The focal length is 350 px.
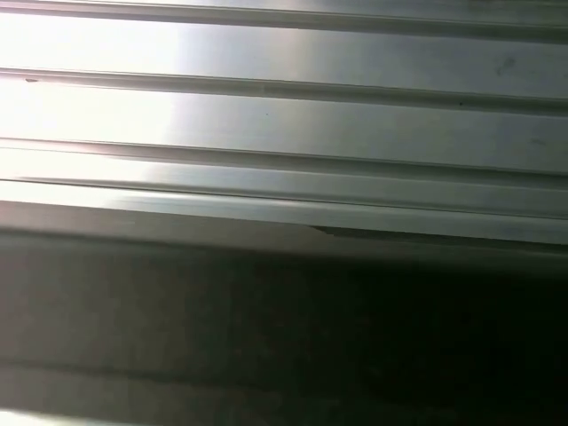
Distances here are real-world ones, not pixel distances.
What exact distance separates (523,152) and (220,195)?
0.583 feet

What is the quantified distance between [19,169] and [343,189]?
19.7 cm

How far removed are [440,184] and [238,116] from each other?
12.5cm

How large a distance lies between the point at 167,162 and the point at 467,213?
0.594 feet

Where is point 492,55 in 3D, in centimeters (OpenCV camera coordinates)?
(11.5, -9.0, 19.2)

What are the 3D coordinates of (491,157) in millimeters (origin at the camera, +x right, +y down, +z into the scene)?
(120, -34, 201)

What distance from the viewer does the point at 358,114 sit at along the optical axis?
0.20m

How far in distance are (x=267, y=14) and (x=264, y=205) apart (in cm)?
10.6

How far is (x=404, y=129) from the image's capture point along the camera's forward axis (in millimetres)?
201

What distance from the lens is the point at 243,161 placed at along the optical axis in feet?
0.69

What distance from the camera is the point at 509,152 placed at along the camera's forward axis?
200mm

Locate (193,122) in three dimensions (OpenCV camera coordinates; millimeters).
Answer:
(-52, -55, 203)

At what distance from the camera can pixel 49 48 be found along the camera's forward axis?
0.20 meters

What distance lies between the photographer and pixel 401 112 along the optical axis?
0.20 metres

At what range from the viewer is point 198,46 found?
19.5 centimetres

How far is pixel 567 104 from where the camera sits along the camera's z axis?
0.638ft

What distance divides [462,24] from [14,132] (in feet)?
0.87

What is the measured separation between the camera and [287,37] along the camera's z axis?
194 mm
